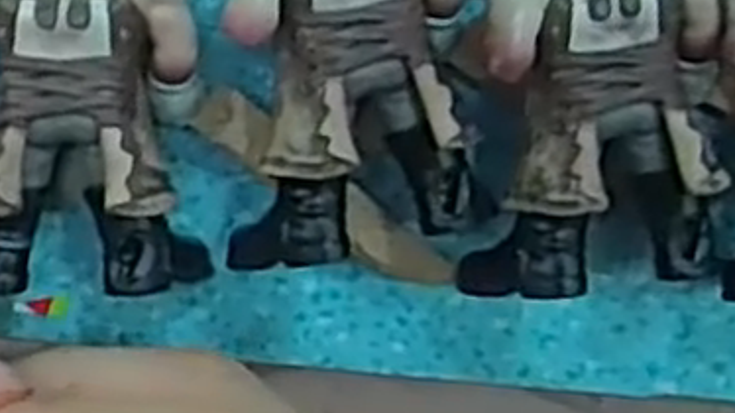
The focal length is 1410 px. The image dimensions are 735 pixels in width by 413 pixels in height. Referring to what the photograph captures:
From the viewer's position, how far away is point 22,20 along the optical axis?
188 millimetres

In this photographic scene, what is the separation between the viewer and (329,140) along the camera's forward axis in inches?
7.40

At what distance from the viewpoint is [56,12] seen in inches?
7.42

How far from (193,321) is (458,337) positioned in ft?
0.14

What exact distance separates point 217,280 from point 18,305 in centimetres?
3.1

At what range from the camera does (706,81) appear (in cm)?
20.8

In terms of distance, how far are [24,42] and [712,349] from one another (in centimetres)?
11.5

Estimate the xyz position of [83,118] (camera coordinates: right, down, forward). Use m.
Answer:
(-0.039, -0.012, 0.191)

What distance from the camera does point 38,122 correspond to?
19.0 cm

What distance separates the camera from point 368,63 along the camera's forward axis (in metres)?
0.19

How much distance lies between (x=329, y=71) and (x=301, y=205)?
0.76 inches

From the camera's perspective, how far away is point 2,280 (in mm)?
197

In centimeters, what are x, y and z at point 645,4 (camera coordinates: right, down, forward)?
(3.8, -2.8, 19.3)

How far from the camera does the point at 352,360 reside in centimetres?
21.9

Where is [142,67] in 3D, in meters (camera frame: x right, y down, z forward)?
(-0.032, -0.020, 0.196)

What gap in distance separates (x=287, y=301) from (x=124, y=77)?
46 mm

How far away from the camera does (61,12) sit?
0.19 meters

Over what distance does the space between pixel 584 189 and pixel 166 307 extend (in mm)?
67
